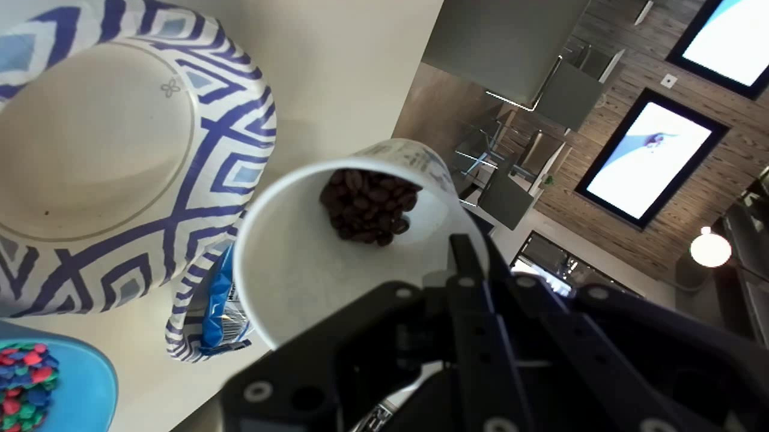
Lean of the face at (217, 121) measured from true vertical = 25°
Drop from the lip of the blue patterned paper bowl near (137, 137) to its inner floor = 36 mm
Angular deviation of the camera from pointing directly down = 73°
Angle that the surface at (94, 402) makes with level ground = 72°
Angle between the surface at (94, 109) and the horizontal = 3°
